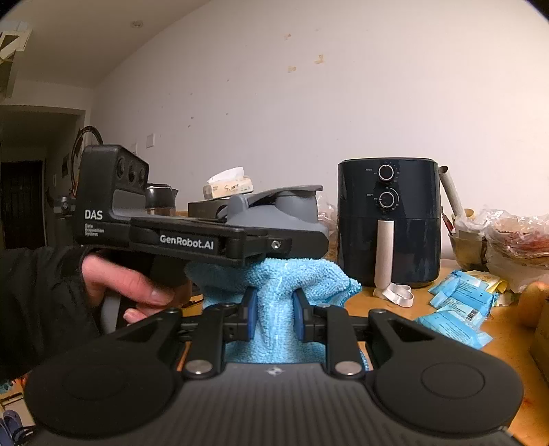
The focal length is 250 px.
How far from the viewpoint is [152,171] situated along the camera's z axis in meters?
1.553

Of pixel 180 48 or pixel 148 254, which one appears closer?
pixel 148 254

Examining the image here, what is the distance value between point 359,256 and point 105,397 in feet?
1.844

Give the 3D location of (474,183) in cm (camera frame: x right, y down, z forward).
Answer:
(76.9, -18.4, 73.3)

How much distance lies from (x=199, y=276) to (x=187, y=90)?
156.2 centimetres

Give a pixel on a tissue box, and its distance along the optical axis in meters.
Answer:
(228, 185), 0.675 meters

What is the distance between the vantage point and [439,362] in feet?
0.162

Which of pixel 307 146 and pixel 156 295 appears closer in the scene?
pixel 156 295

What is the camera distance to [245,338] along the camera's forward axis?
9.0 cm

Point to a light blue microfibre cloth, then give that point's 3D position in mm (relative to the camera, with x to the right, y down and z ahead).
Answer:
(275,292), at (1, 29, 120)

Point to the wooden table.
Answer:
[508, 347]

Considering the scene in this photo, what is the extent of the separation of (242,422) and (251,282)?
9.1cm

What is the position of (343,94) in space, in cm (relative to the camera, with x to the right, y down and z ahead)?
(29.7, -57.4, 93.5)

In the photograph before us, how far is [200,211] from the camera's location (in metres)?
0.651

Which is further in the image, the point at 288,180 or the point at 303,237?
the point at 288,180

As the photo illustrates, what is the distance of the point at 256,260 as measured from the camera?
0.486ft

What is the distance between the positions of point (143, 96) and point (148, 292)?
1981mm

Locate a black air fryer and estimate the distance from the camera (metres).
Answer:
(389, 223), 0.457 metres

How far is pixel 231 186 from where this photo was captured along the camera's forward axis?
2.227 feet

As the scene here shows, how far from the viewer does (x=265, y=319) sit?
115mm

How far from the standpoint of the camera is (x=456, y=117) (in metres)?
0.727
